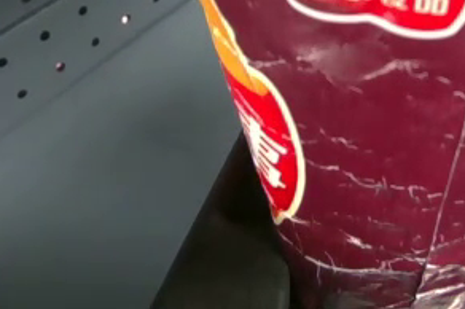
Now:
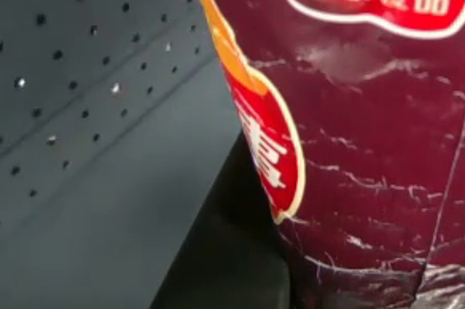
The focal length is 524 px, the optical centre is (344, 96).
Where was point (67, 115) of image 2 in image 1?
[62, 6]
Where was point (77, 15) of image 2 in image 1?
out of view
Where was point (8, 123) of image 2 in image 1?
out of view
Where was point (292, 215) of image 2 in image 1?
on the gripper
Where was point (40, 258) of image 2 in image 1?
[29, 164]
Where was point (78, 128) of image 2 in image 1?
[74, 24]
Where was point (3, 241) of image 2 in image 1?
out of view
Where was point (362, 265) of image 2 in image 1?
on the gripper
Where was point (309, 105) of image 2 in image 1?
on the gripper
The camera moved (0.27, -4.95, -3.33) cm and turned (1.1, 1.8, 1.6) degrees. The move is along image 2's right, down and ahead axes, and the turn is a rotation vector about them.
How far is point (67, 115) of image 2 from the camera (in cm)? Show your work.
Match in image 1: (62, 6)
Lens distortion: small
Corrected for the turn = (62, 6) rotated by (-1.1, -1.8, -1.6) degrees = (39, 23)
Shift in y = 23 - 115 = -92 px
Pixels from centre = 23 - 96 = -73 px
Depth = (focal length * move down - pixels from centre * move ahead) / shift = (524 * (-4.95) - (-73) * (-3.33)) / (-92) = (-2593.8 - 243.09) / (-92) = -2836.89 / (-92) = 30.8 cm
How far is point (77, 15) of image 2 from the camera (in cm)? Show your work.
Match in image 1: out of view, so can't triangulate
Depth by eye ~ 28.2 cm
